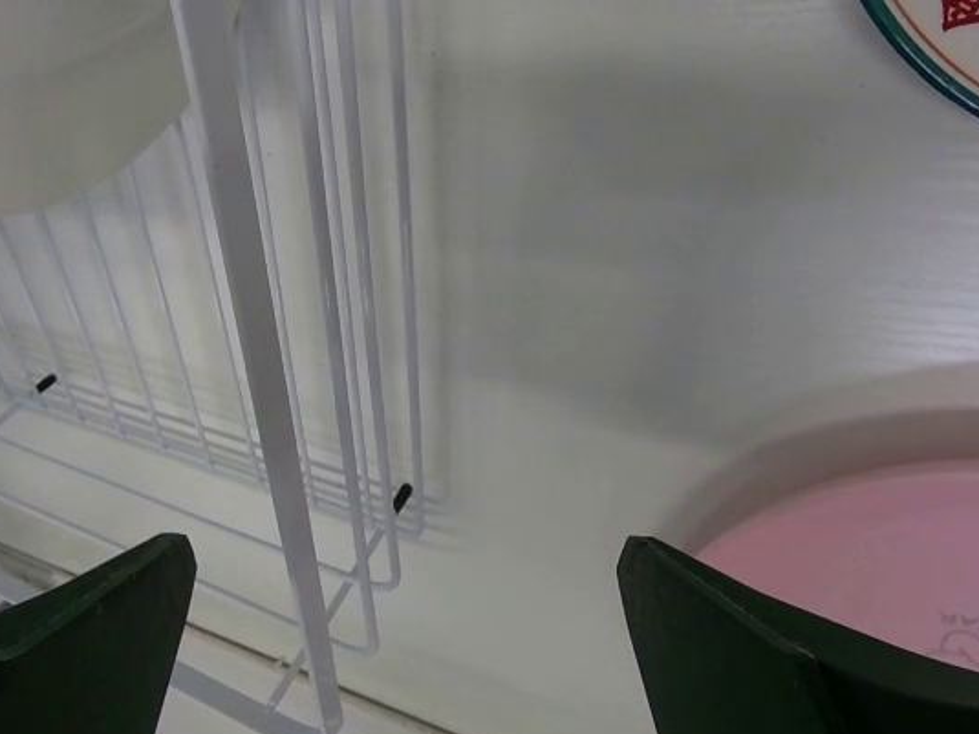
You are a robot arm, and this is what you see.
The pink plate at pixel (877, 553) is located 16.2 centimeters from the end effector's fingertips.
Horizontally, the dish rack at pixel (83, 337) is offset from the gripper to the left.
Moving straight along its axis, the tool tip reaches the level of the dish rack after 21.0 centimeters.
